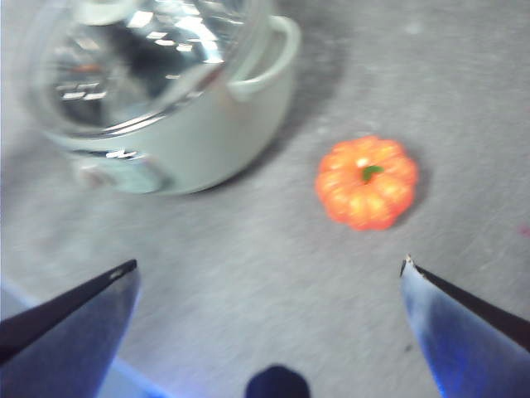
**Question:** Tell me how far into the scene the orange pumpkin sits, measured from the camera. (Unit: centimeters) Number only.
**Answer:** 30.5

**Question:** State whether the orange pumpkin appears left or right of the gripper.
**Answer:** right

